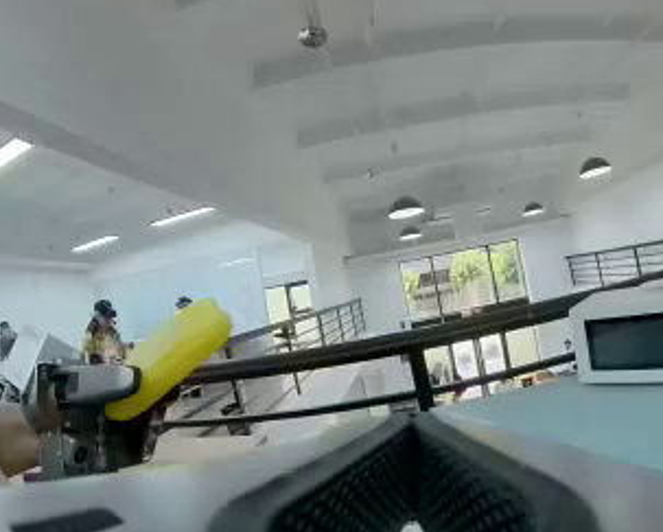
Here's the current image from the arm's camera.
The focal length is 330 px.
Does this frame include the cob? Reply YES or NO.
YES

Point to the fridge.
I can't see the fridge here.

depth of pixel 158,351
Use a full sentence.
Pixel 158,351 sits 0.28 m from the camera.

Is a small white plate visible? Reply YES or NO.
NO

